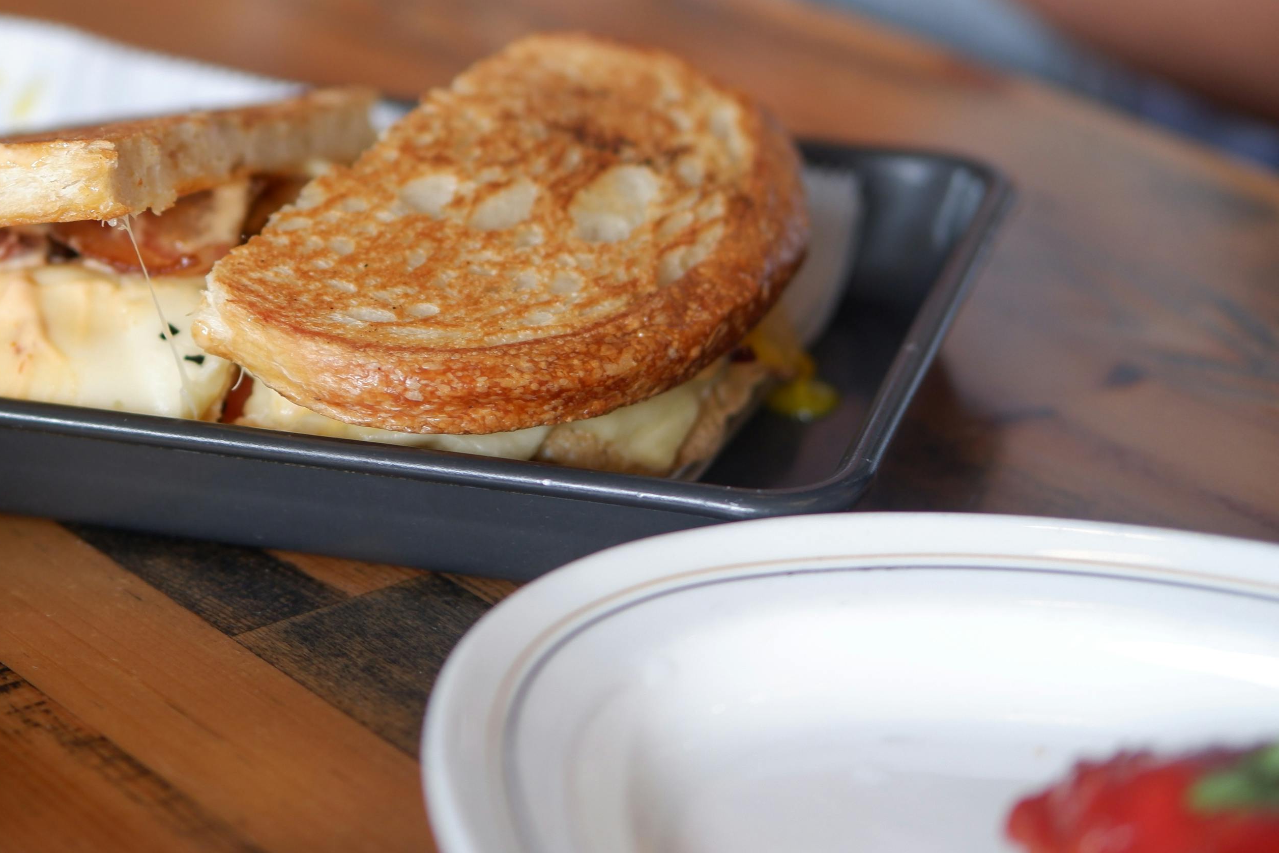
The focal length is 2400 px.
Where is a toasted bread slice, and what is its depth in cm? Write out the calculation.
Position in the image: (522, 247)
Edges: (205, 346), (797, 159)
Size in pixels = √((797 − 205)² + (346 − 159)²) = 621 px
Actual size ≈ 11.2 cm
Depth = focal length × actual size ÷ size in pixels = 2400 × 11.2 ÷ 621 = 43.3 cm
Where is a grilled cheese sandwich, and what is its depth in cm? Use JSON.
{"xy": [371, 262], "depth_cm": 42.8}
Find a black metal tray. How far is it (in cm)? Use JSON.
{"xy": [244, 465], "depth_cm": 39.8}
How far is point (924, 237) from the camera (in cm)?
49.7
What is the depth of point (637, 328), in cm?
41.0
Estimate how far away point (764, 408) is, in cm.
45.6
